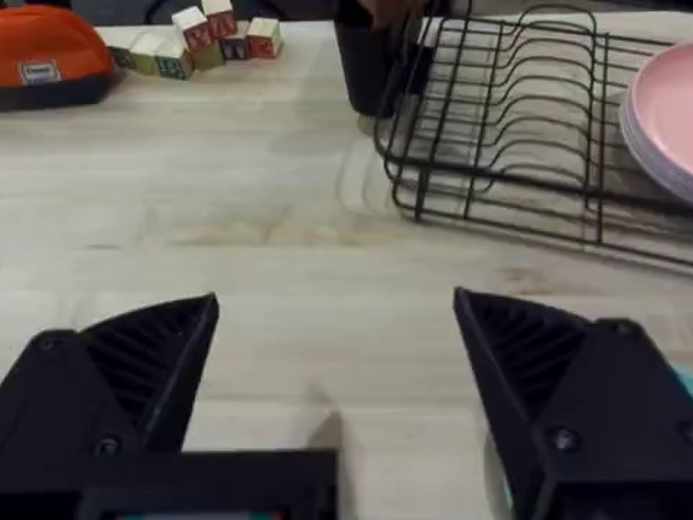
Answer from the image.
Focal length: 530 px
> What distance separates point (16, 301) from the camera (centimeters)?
Maybe 44.8 centimeters.
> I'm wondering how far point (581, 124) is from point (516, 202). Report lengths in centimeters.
I get 12.0 centimeters.
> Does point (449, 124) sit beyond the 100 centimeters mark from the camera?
No.
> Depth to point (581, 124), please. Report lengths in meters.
Estimated at 0.525 meters.
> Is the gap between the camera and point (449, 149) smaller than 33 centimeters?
No.
